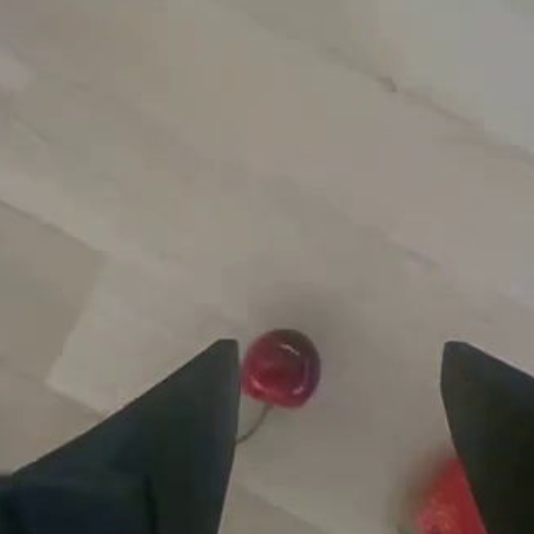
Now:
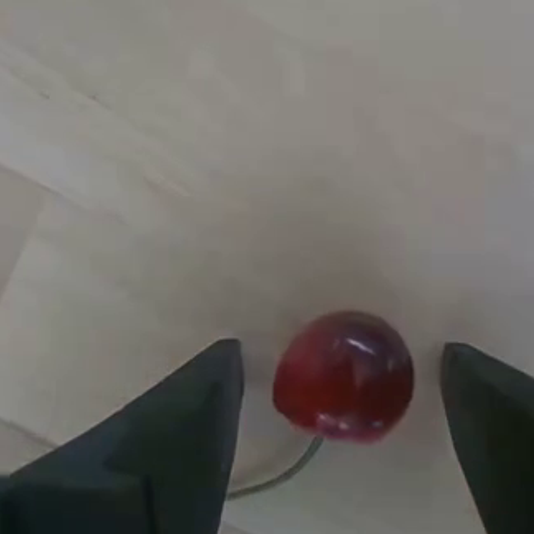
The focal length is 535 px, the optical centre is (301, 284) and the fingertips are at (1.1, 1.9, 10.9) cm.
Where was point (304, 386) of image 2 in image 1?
[258, 374]
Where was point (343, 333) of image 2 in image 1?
[280, 342]
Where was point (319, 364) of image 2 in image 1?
[266, 360]
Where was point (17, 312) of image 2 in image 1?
[87, 333]
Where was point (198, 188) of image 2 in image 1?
[199, 259]
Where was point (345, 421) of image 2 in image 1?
[282, 389]
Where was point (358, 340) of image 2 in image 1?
[289, 346]
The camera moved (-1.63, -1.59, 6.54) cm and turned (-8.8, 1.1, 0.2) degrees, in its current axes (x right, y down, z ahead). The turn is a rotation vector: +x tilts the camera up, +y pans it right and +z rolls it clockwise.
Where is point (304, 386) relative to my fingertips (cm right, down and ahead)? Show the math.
Same point in image 1: (258, 374)
Lens distortion: small
With the camera's turn undone = (258, 374) rotated by (8.8, -1.1, -0.2) degrees = (248, 291)
Disparity in y = 291 − 386 = -95 px
Pixels from centre = 291 − 284 = 7 px
Depth = (focal length × move down − pixels from centre × move ahead) ÷ disparity = (535 × (-1.59) − 7 × 6.54) ÷ (-95) = (-850.65 − 45.78) ÷ (-95) = -896.43 ÷ (-95) = 9.4 cm
Right of the camera = (x − centre x) × depth ÷ focal length = (304 − 301) × 9.4 ÷ 535 = 0.1 cm
Down from the camera = (y − centre y) × depth ÷ focal length = (386 − 284) × 9.4 ÷ 535 = 1.8 cm
From the fingertips = (right, down, depth) − fingertips = (0.1, 1.8, 9.4) − (1.1, 1.9, 10.9) = (-1.0, -0.1, -1.5) cm
Between the fingers? yes
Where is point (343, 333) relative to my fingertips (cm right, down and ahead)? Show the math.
Same point in image 1: (280, 342)
Lens distortion: small
With the camera's turn undone = (280, 342) rotated by (8.8, -1.1, -0.2) degrees = (270, 260)
Disparity in x = 270 − 343 = -73 px
Pixels from centre = 270 − 301 = -31 px
Depth = (focal length × move right − pixels from centre × move ahead) ÷ disparity = (535 × (-1.63) − (-31) × 6.54) ÷ (-73) = (-872.05 − (-202.74)) ÷ (-73) = -669.31 ÷ (-73) = 9.2 cm
Right of the camera = (x − centre x) × depth ÷ focal length = (343 − 301) × 9.2 ÷ 535 = 0.7 cm
Down from the camera = (y − centre y) × depth ÷ focal length = (333 − 284) × 9.2 ÷ 535 = 0.8 cm
From the fingertips = (right, down, depth) − fingertips = (0.7, 0.8, 9.2) − (1.1, 1.9, 10.9) = (-0.4, -1.1, -1.7) cm
Between the fingers? maybe
